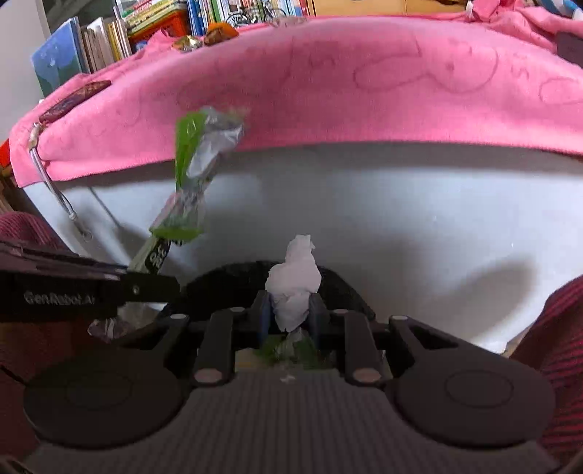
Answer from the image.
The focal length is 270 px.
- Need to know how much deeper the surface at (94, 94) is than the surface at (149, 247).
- 0.212 m
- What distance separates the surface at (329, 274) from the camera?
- 0.339 m
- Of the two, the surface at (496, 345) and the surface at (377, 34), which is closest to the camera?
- the surface at (377, 34)
